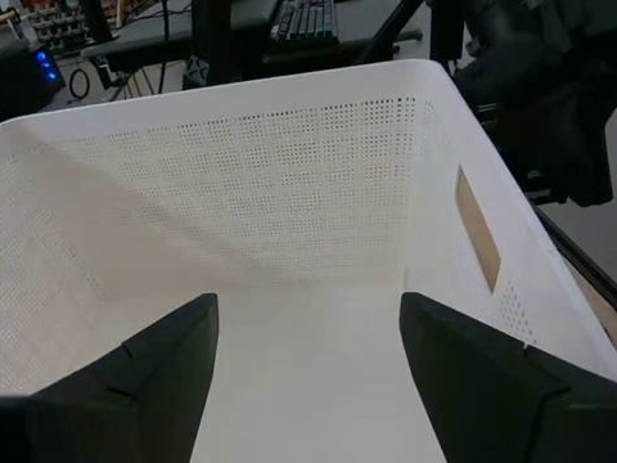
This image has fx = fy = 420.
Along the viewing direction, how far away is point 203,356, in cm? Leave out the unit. 8.8
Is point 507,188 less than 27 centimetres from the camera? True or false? True
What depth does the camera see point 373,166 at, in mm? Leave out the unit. 330
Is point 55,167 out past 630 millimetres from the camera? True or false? False
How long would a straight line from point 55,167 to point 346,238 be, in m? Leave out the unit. 0.263
